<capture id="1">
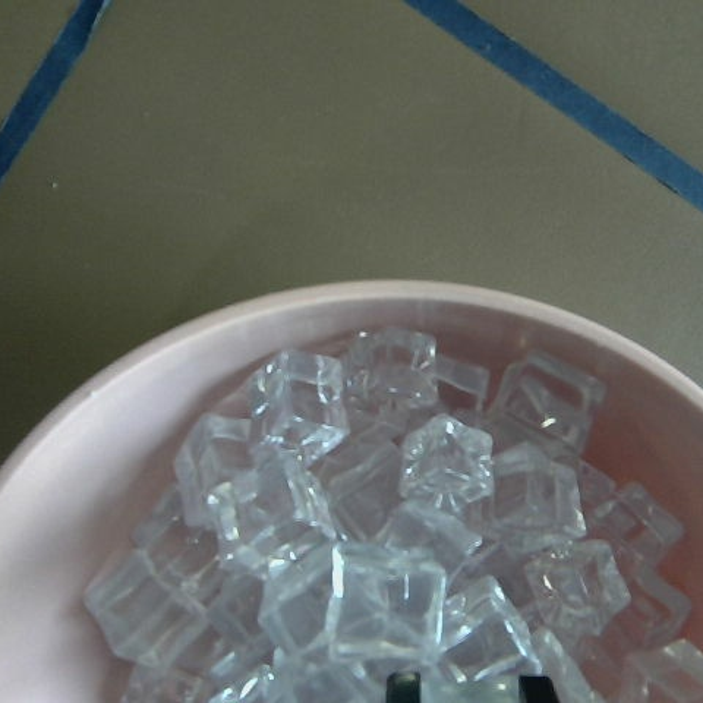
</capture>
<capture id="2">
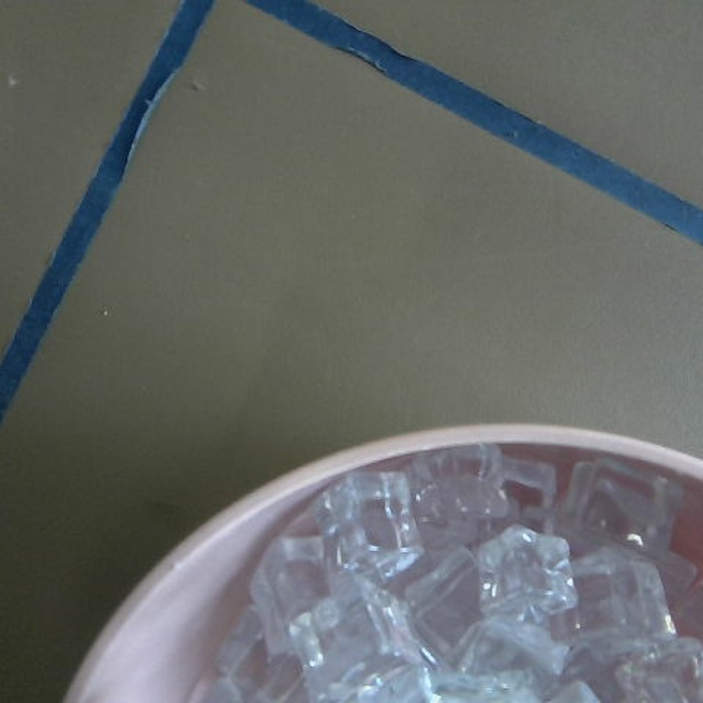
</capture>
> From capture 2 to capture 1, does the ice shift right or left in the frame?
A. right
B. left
B
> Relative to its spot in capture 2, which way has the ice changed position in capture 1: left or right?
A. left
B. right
A
